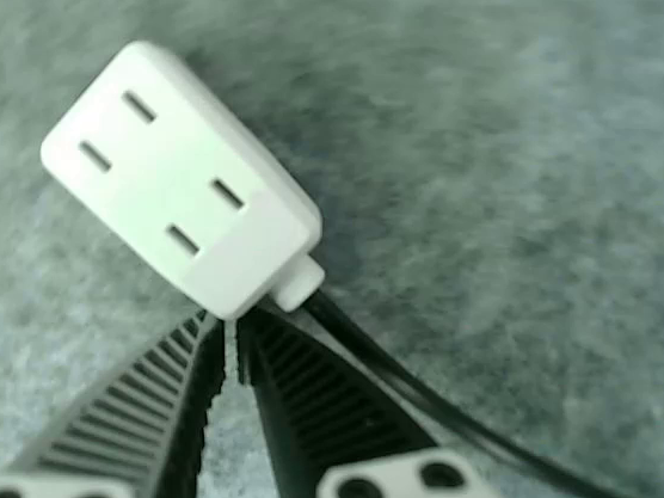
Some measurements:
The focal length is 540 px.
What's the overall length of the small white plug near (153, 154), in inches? roughly 2.1 in
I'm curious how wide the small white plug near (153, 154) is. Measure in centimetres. roughly 3.0 cm
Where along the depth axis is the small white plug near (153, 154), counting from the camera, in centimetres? roughly 9.4 cm
